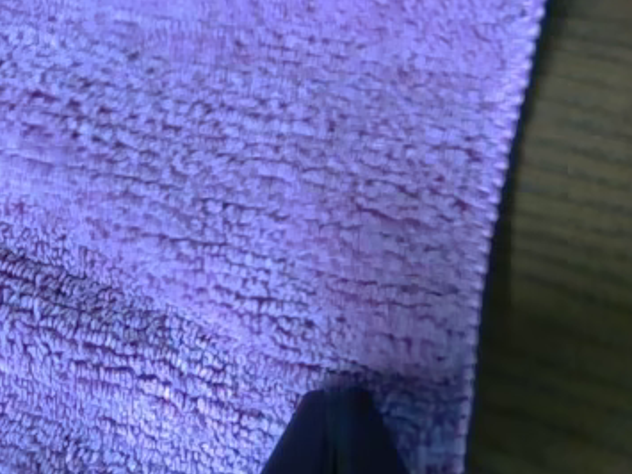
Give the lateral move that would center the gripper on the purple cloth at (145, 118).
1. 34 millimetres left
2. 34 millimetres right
1
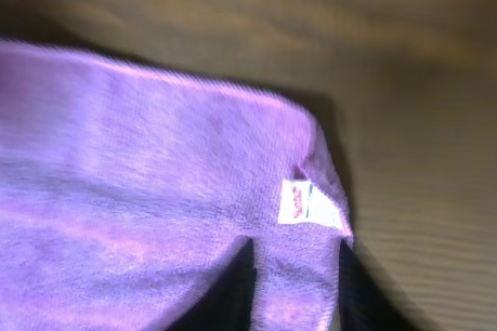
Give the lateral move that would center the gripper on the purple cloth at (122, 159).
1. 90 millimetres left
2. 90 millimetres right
1
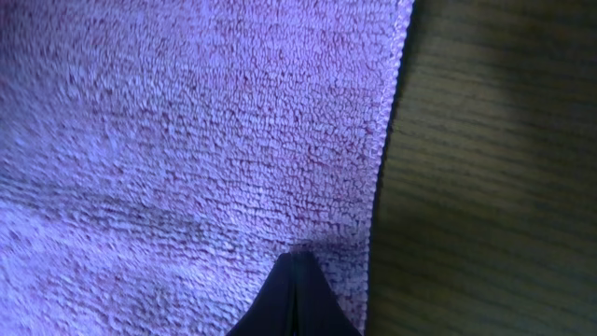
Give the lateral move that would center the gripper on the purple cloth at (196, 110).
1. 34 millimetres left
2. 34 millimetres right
1
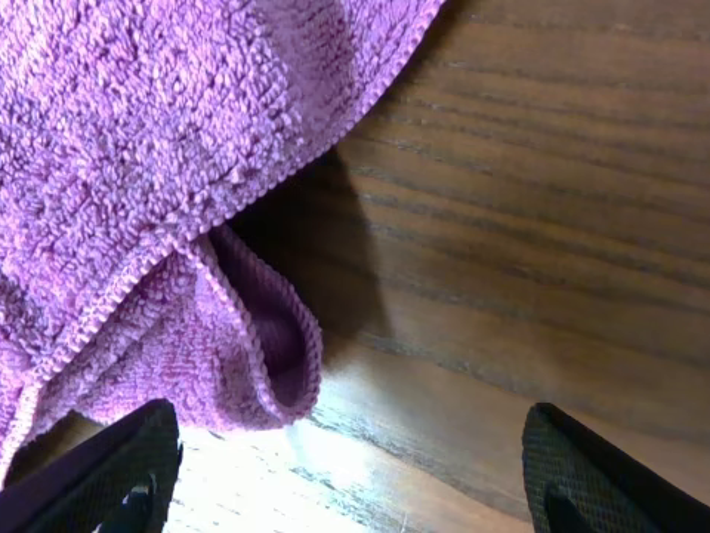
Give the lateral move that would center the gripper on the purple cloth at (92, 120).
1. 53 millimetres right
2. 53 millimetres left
2
